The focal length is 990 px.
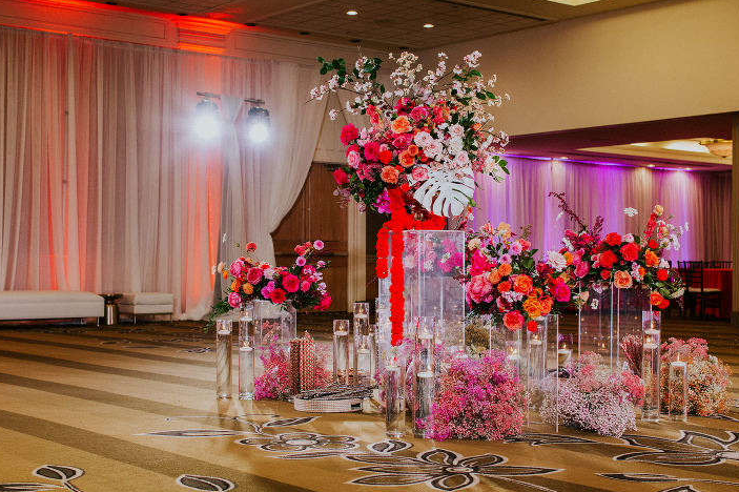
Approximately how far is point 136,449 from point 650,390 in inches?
108

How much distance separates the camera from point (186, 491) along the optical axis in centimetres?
364

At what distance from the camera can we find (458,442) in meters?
4.69

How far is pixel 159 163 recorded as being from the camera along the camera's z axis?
13.9 meters

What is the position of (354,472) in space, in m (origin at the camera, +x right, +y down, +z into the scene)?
(-0.06, 0.91, 3.99)

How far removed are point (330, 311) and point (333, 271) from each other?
0.67 meters

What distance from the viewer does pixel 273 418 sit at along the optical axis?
5.30 meters

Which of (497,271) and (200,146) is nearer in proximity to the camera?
(497,271)

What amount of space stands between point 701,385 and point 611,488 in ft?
6.83

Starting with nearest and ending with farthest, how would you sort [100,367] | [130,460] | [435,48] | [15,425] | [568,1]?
[130,460], [15,425], [100,367], [568,1], [435,48]

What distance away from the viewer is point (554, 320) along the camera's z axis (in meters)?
5.21

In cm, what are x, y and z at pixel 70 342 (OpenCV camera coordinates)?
(-306, 99, 1013)

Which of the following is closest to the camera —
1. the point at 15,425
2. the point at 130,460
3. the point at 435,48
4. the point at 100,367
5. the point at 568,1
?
the point at 130,460

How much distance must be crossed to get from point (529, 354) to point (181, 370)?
328 cm

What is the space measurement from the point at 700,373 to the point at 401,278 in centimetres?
177

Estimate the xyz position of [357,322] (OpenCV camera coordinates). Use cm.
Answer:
(-7, 47, 618)

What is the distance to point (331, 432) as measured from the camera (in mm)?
4921

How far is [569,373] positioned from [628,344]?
368mm

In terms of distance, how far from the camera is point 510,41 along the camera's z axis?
14.8 m

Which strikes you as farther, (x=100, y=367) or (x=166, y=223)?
(x=166, y=223)

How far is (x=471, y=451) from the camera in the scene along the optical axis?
4465mm

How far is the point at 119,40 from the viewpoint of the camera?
1338 centimetres
